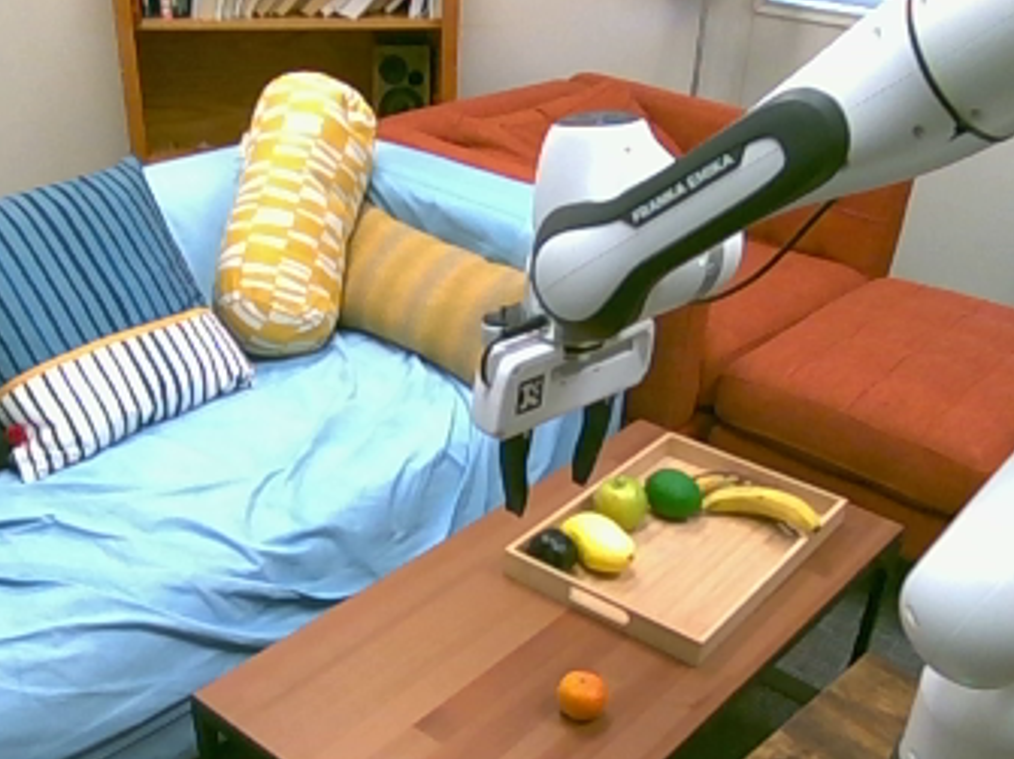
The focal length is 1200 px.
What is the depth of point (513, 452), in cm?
107.2
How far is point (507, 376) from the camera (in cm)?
99.5
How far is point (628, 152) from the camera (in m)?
0.92
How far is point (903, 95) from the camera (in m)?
0.71
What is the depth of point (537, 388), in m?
1.03
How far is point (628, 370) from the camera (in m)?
1.11
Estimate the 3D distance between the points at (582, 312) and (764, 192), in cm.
15.8
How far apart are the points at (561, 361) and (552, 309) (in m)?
0.16
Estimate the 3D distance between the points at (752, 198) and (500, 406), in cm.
30.1
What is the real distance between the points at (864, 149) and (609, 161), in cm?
23.7
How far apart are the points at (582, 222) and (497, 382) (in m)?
0.18
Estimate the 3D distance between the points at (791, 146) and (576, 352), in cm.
31.5
